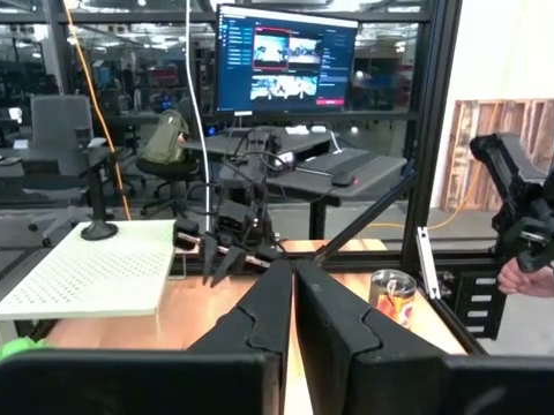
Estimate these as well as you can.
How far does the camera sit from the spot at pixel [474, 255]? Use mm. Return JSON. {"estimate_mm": 899}
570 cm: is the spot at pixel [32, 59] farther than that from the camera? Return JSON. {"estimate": false}
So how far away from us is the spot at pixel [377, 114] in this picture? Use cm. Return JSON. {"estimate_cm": 356.3}
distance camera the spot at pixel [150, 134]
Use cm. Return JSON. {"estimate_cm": 347.7}
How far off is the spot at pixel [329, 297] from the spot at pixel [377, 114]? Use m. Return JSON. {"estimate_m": 3.712}
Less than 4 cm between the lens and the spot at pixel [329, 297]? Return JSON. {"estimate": false}
